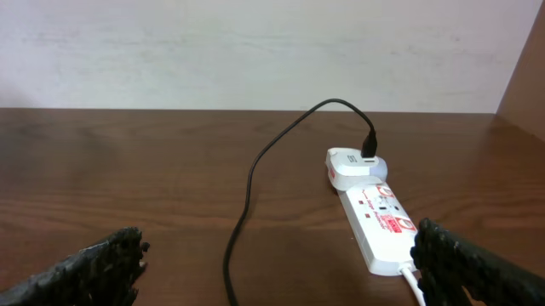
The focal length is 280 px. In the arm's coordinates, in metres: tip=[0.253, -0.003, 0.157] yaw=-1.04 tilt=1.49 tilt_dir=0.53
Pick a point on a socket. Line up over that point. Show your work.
Socket: at (383, 225)
Spot straight below the gripper: below the image
Gap right in the image ≈ 0.120 m
Gap up in the image ≈ 0.152 m
Image right, in the arm's axes = (cos(yaw), sin(yaw)) = (cos(-1.04), sin(-1.04)) = (0.506, -0.862)
Image up, in the arm's axes = (-sin(yaw), cos(yaw)) = (0.862, 0.506)
Move = gap right × image right + gap up × image up = 0.120 × (0.506, -0.862) + 0.152 × (0.862, 0.506) = (0.192, -0.027) m
Target = tip + move = (0.253, -0.003) + (0.192, -0.027) = (0.445, -0.030) m
Distance to move = √(0.192² + (-0.027)²) = 0.194 m
Lined up to begin with (within 0.02 m)? 0.194 ≥ 0.02, so no
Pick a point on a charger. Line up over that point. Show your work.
Charger: at (347, 169)
Spot straight below the gripper: below the image
Gap right in the image ≈ 0.095 m
Gap up in the image ≈ 0.226 m
Image right, in the arm's axes = (cos(yaw), sin(yaw)) = (cos(-1.04), sin(-1.04)) = (0.506, -0.862)
Image up, in the arm's axes = (-sin(yaw), cos(yaw)) = (0.862, 0.506)
Move = gap right × image right + gap up × image up = 0.095 × (0.506, -0.862) + 0.226 × (0.862, 0.506) = (0.243, 0.032) m
Target = tip + move = (0.253, -0.003) + (0.243, 0.032) = (0.496, 0.029) m
Distance to move = √(0.243² + 0.032²) = 0.245 m
Lined up to begin with (within 0.02 m)? 0.245 ≥ 0.02, so no
